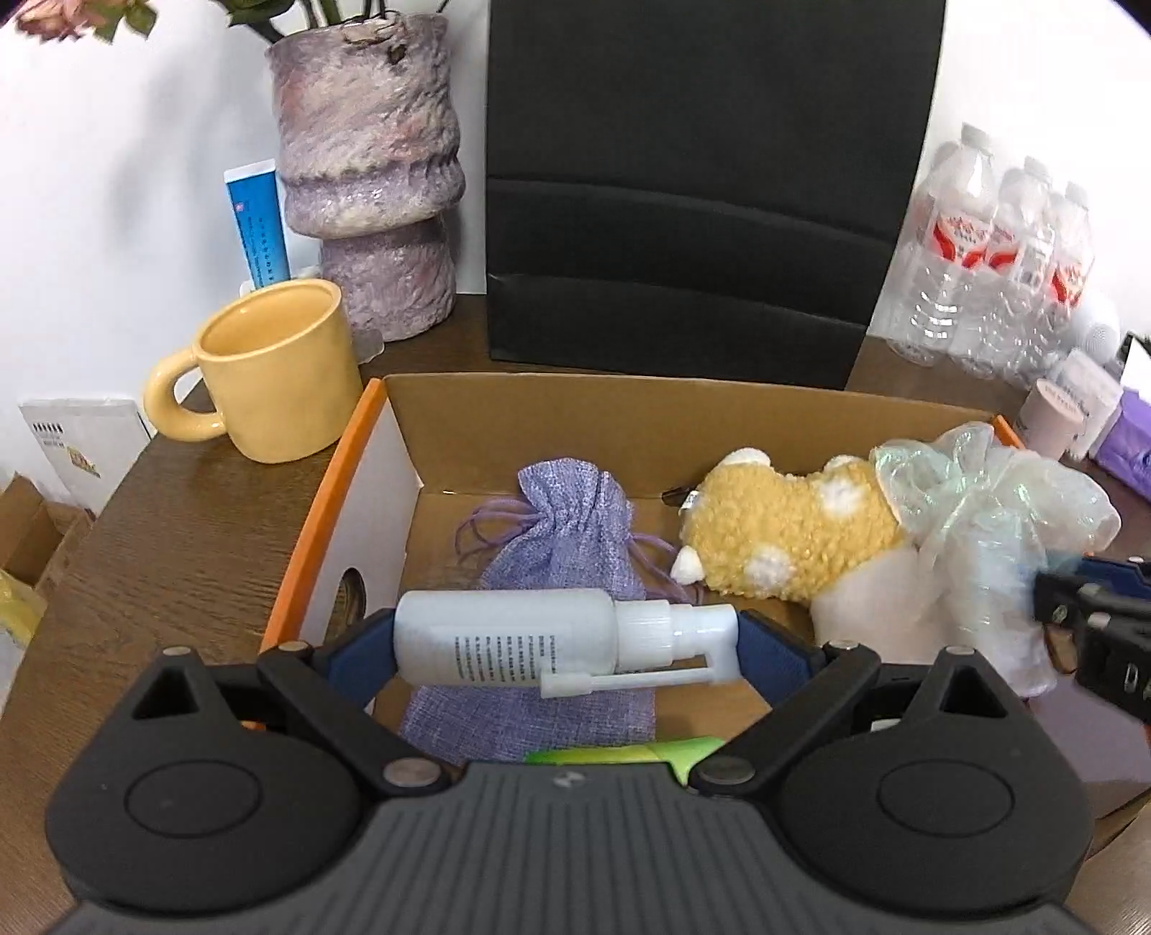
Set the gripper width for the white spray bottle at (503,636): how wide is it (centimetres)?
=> 2.8 centimetres
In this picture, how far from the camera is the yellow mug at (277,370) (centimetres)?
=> 24.6 centimetres
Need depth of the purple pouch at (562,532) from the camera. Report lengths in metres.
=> 0.216 metres
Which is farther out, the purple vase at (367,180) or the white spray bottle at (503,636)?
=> The purple vase
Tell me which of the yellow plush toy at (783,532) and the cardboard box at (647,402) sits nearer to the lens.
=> The yellow plush toy
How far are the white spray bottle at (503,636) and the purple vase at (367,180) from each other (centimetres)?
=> 29.2 centimetres
